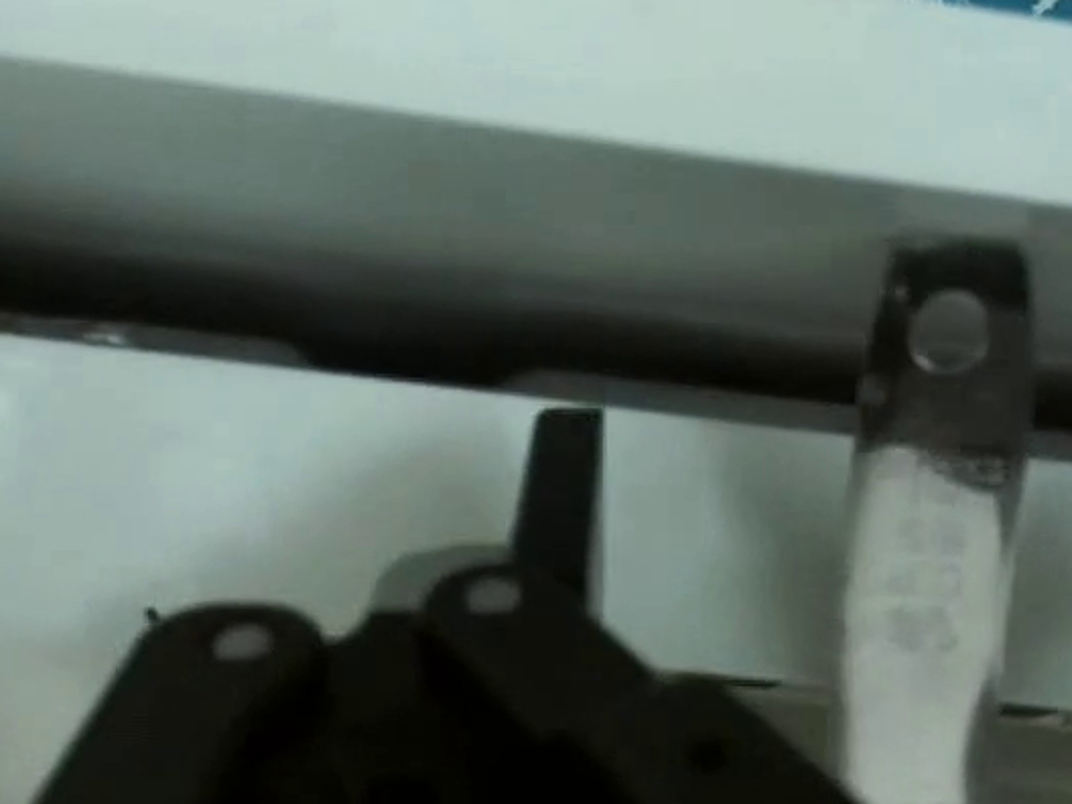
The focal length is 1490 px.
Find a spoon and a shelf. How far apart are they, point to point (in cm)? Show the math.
Spoon: pixel (932, 589), depth ≈ 15.3 cm
Shelf: pixel (555, 45), depth ≈ 13.6 cm
Difference across the image ≈ 6.5 cm
Depth difference = 15.3 - 13.6 = 1.7 cm
Total distance = √(difference across the image² + depth difference²) = √(6.5² + 1.7²) = 6.7 cm
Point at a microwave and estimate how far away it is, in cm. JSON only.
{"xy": [29, 549], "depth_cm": 16.3}
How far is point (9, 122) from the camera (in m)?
0.146
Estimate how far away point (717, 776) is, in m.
0.091
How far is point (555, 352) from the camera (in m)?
0.222
